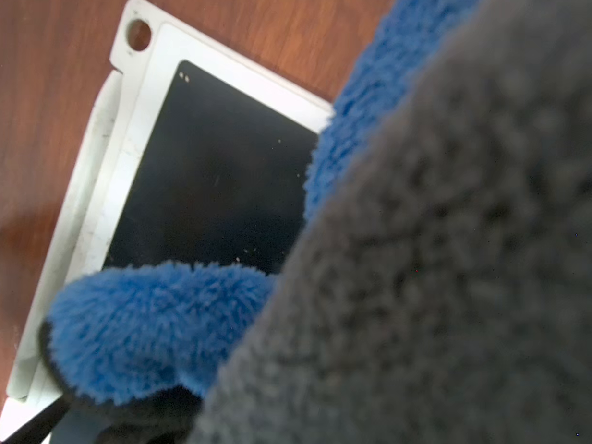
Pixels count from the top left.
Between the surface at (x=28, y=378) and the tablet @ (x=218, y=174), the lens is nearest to the tablet @ (x=218, y=174).
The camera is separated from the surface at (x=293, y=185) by 96 millimetres.
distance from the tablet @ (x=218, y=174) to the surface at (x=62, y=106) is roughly 56 millimetres
